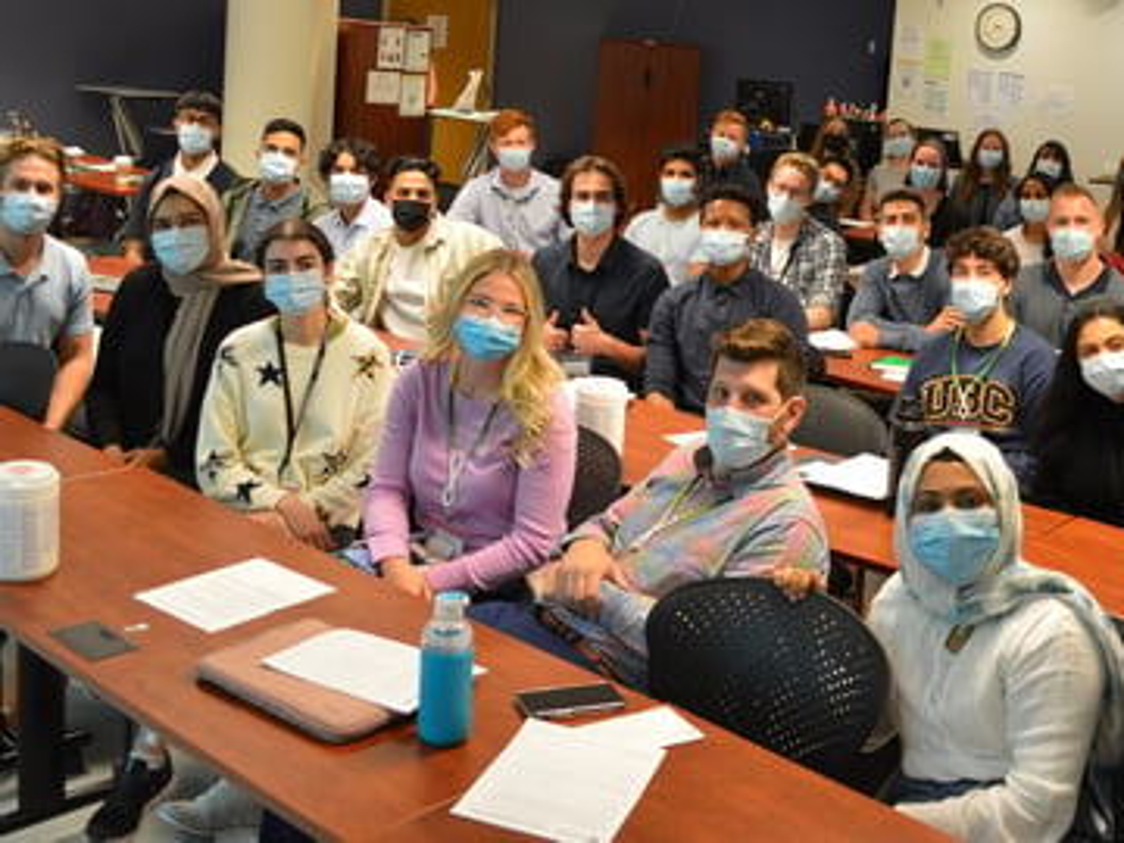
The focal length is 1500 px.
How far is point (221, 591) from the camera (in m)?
2.858
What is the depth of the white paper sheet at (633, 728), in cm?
240.7
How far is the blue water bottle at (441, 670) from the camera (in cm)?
228.1
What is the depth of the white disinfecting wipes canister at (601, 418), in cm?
422.3
